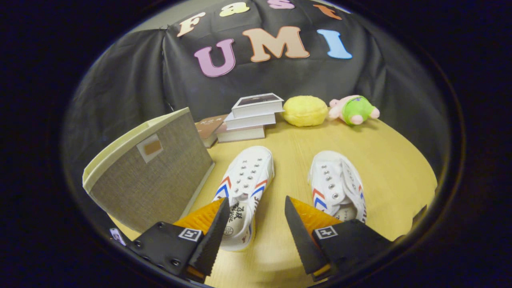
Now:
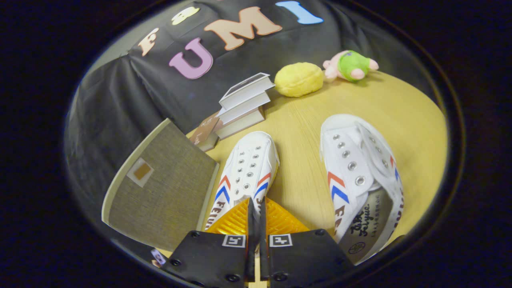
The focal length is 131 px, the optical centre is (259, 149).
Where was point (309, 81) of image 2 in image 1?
[314, 116]
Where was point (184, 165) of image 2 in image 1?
[188, 156]
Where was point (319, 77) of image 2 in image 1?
[323, 115]
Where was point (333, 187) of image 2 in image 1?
[316, 198]
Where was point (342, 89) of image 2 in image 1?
[338, 130]
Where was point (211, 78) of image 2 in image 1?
[225, 82]
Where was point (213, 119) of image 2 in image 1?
[215, 121]
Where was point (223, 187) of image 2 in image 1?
[224, 185]
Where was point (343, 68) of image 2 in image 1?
[347, 112]
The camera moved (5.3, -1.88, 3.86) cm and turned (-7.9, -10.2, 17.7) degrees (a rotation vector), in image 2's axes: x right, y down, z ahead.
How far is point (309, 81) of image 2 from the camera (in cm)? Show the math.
Same point in image 1: (314, 116)
Lens distortion: too large to triangulate
Depth by eye ≈ 31.4 cm
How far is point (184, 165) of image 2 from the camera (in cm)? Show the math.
Same point in image 1: (188, 156)
Lens distortion: too large to triangulate
Depth by eye ≈ 22.6 cm
